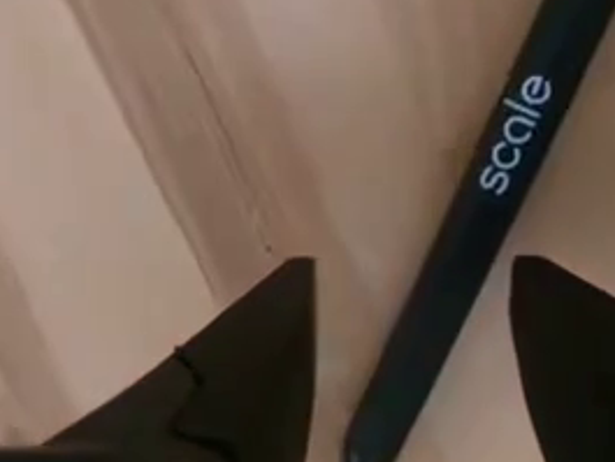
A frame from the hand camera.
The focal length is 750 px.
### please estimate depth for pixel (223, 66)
13.0 cm

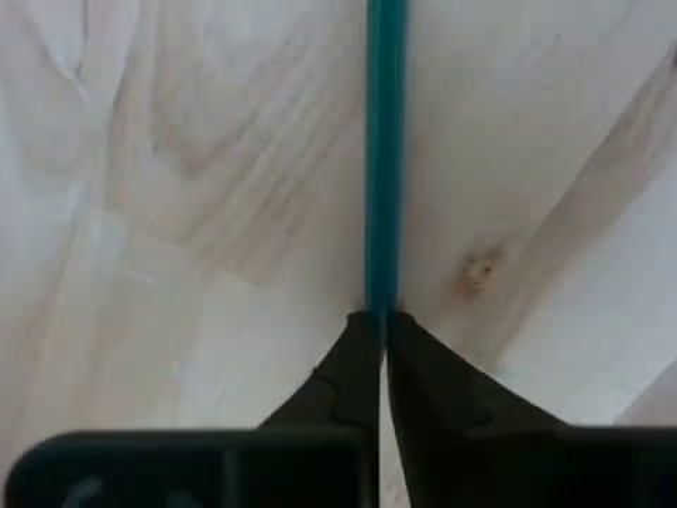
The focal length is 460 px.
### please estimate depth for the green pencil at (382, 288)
11.3 cm

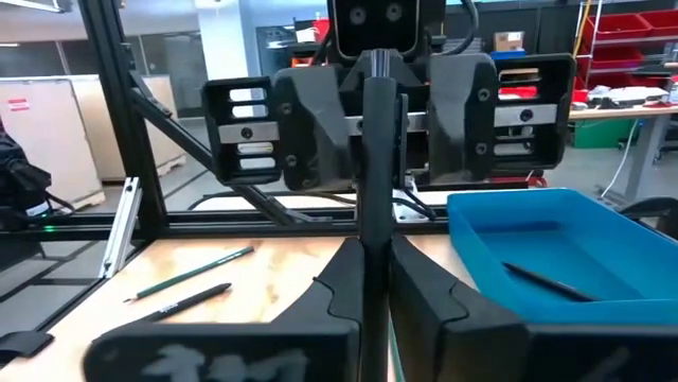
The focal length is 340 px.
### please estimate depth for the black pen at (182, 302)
38.6 cm

